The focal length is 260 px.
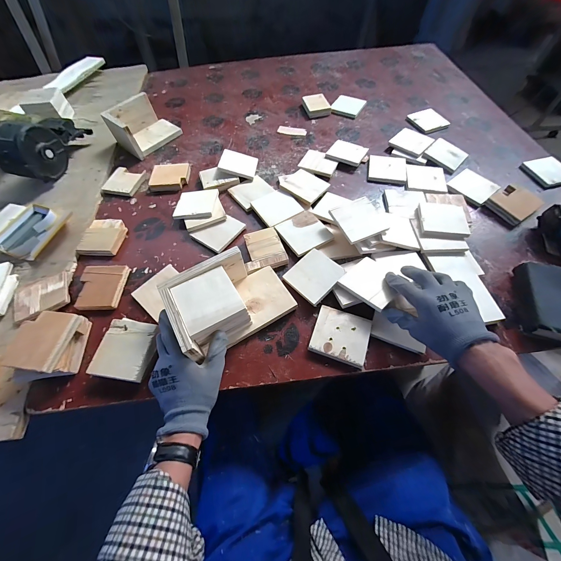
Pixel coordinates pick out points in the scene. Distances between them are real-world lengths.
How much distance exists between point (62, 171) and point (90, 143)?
0.458 feet

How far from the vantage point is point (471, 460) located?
55.5 centimetres

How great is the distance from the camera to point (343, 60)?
941 millimetres

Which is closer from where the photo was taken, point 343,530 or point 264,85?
point 343,530

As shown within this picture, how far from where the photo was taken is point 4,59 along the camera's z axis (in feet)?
5.366

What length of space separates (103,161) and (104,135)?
106 mm

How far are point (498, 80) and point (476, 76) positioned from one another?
0.112m

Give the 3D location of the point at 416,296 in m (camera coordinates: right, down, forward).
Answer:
(0.201, 0.023, 0.381)

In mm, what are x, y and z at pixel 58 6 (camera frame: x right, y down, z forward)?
(-1235, -1526, 1430)

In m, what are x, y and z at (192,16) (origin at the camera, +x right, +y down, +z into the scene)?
(-0.528, -1.579, 1.535)

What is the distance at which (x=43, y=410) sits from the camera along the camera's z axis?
400 mm

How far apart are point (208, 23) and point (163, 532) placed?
2280 millimetres

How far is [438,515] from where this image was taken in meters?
0.420

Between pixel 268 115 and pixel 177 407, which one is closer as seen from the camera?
pixel 177 407

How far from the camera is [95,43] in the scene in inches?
63.80

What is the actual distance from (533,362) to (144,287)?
71.0 centimetres

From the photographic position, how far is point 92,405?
405 mm

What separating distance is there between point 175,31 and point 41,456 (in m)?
2.254

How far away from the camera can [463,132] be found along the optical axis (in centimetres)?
71.9

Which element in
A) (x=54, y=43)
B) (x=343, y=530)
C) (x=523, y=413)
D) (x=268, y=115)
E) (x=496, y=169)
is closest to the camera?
(x=523, y=413)

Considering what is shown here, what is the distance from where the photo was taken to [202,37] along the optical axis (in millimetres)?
1620

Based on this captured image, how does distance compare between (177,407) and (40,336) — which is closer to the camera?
(177,407)

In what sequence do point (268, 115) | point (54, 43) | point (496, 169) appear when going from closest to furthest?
point (496, 169) < point (268, 115) < point (54, 43)
